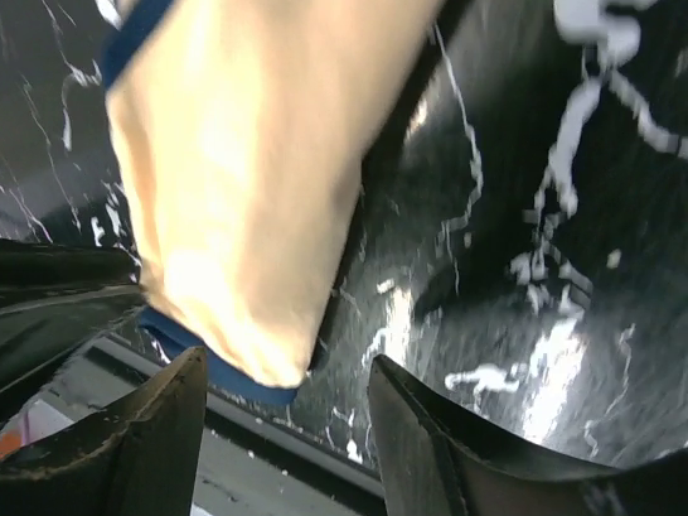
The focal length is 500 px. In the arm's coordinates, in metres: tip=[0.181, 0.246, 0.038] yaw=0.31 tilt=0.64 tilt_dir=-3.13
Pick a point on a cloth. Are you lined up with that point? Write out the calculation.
Cloth: at (250, 100)
Spot straight below the gripper: (313, 331)
Error right in the image ≈ -0.012 m
Error up in the image ≈ 0.074 m
Image right, in the arm's axes = (cos(yaw), sin(yaw)) = (cos(0.31), sin(0.31)) = (0.952, 0.305)
Image up, in the arm's axes = (-sin(yaw), cos(yaw)) = (-0.305, 0.952)
Move = error right * image right + error up * image up = -0.012 * (0.952, 0.305) + 0.074 * (-0.305, 0.952) = (-0.034, 0.067) m
New position = tip + move = (0.181, 0.246) + (-0.034, 0.067) = (0.147, 0.313) m
Length of the move = sqrt((-0.034)^2 + 0.067^2) = 0.075 m
Lined up (within 0.02 m)? 0.075 >= 0.02, so no
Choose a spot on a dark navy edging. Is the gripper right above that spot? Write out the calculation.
Dark navy edging: at (124, 43)
Spot straight below the gripper: (313, 331)
Error right in the image ≈ -0.051 m
Error up in the image ≈ 0.081 m
Image right, in the arm's axes = (cos(yaw), sin(yaw)) = (cos(0.31), sin(0.31)) = (0.952, 0.305)
Image up, in the arm's axes = (-sin(yaw), cos(yaw)) = (-0.305, 0.952)
Move = error right * image right + error up * image up = -0.051 * (0.952, 0.305) + 0.081 * (-0.305, 0.952) = (-0.073, 0.062) m
New position = tip + move = (0.181, 0.246) + (-0.073, 0.062) = (0.108, 0.308) m
Length of the move = sqrt((-0.073)^2 + 0.062^2) = 0.096 m
Lined up (within 0.02 m)? 0.096 >= 0.02, so no
